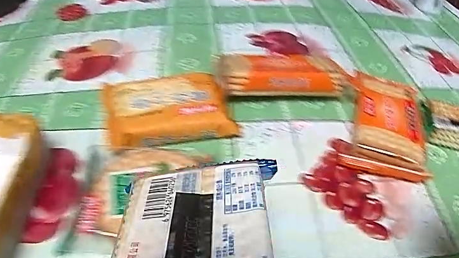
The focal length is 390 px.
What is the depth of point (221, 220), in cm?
14.0
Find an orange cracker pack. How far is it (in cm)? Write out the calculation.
Location: (174, 108)
Opposite edges: (106, 116), (224, 103)
Span in the image = sqrt((224 - 106)**2 + (116 - 103)**2) = 119 px
Actual span ~ 8.9 cm
Distance from the camera = focal length * actual span / span in the image = 390 * 8.9 / 119 = 29.2 cm
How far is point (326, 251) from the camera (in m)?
0.215
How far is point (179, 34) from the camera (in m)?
0.421
